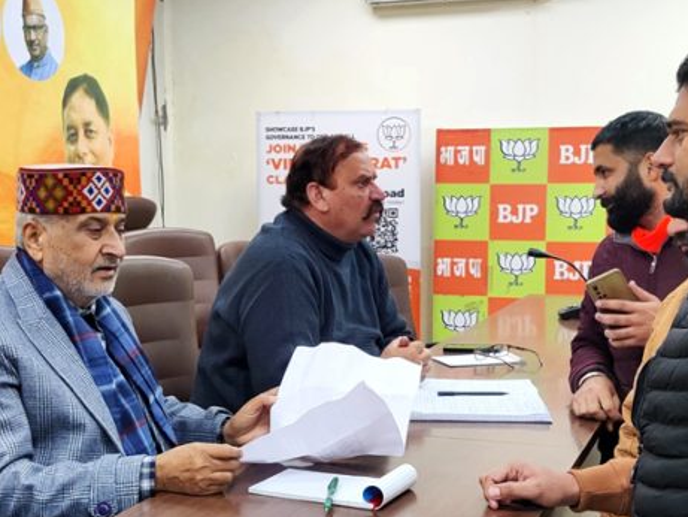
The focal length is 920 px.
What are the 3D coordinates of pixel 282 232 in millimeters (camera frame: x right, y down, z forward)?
(-169, -72, 2530)

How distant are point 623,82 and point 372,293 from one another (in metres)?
3.43

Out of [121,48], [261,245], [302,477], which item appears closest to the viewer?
[302,477]

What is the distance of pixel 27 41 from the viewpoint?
4.29 metres

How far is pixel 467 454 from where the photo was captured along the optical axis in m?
1.73

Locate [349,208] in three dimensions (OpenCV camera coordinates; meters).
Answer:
(0.02, -0.14, 2.64)

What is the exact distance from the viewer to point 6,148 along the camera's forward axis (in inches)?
164

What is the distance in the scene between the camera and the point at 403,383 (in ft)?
5.92

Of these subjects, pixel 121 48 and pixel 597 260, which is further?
pixel 121 48

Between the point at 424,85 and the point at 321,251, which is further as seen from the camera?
the point at 424,85

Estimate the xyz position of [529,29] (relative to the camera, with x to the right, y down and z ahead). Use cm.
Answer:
(117, -145, 590)

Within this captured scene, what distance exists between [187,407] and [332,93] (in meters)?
4.43

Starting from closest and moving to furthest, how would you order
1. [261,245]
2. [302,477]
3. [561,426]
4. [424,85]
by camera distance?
[302,477] < [561,426] < [261,245] < [424,85]

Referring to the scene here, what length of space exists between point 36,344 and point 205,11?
203 inches

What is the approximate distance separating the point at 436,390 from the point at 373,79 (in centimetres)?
429

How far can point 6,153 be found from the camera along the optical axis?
13.6 ft

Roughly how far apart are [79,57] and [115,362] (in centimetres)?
311

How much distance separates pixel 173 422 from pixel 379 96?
14.6 feet

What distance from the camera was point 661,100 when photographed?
18.6 feet

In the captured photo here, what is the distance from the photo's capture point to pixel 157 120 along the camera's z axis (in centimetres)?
649

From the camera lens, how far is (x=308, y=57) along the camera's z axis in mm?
6329

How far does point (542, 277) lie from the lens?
18.5ft
